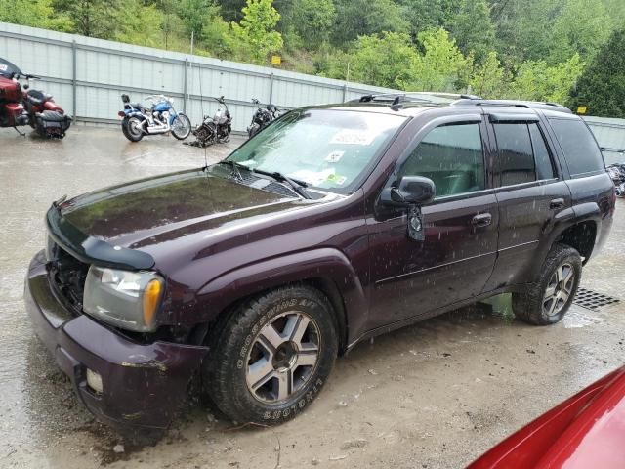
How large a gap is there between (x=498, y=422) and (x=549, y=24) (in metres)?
69.7

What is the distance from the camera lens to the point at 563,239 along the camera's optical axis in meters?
4.70

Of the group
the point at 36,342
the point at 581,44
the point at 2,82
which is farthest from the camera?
the point at 581,44

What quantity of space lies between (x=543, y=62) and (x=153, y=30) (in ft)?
94.4

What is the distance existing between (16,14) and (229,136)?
551 inches

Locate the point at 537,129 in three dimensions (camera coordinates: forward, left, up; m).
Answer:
(4.25, -1.85, 0.86)

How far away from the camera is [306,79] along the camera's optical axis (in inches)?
714

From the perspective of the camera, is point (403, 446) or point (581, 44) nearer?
point (403, 446)

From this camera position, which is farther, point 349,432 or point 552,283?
point 552,283

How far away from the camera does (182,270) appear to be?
7.77ft

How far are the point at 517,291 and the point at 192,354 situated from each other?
2.94 metres

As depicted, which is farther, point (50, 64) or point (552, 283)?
point (50, 64)

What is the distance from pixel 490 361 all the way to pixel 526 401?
1.72 ft

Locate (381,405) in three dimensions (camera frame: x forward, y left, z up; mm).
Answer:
(3156, -419, -1043)

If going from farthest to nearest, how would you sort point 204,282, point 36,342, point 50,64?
point 50,64 > point 36,342 > point 204,282

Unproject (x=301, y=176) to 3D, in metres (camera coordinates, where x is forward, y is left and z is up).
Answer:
(3.35, 0.07, 0.37)

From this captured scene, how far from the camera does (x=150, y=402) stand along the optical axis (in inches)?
92.5

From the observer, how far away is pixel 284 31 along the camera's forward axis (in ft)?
146

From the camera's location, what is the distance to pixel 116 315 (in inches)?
92.8

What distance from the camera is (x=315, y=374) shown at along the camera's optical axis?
297 centimetres

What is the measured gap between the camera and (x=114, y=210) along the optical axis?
2900 millimetres

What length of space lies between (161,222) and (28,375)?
1.32m

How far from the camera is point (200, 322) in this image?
2.42 m
